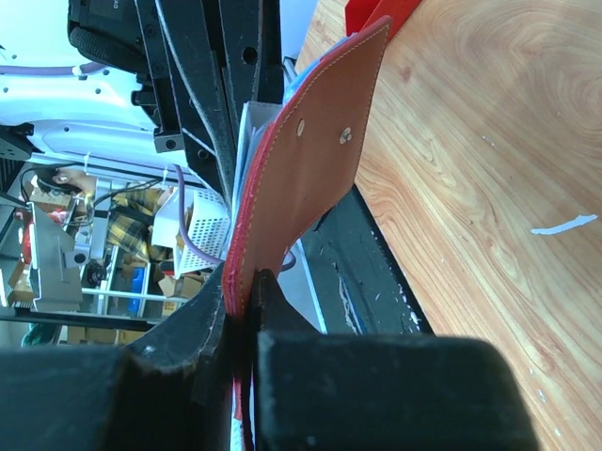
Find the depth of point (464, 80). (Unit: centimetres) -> approx. 30.3 cm
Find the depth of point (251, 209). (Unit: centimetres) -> approx. 11.6 cm
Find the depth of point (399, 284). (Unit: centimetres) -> approx. 33.5 cm
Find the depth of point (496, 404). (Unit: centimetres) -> approx. 3.2 cm
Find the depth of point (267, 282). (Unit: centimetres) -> approx. 12.1 cm
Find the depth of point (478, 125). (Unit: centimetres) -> approx. 28.3 cm
